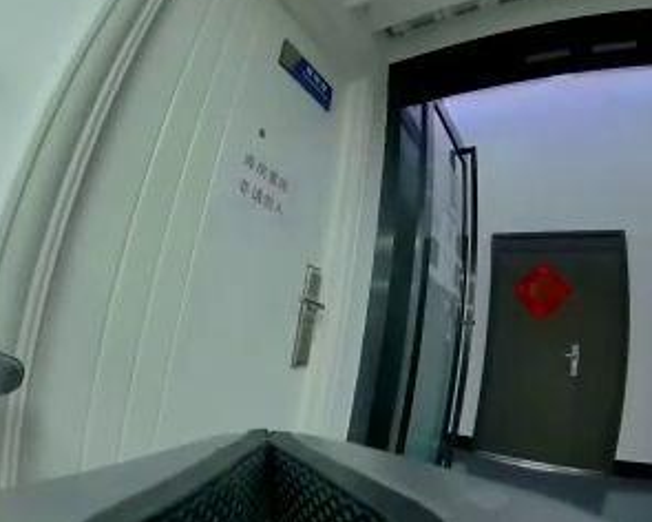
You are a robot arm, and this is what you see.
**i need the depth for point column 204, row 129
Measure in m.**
0.759 m

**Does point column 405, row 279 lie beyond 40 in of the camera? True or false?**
True

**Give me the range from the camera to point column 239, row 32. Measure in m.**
0.864 m

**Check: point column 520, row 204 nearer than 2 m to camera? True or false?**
False

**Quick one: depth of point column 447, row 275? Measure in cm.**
176.6 cm

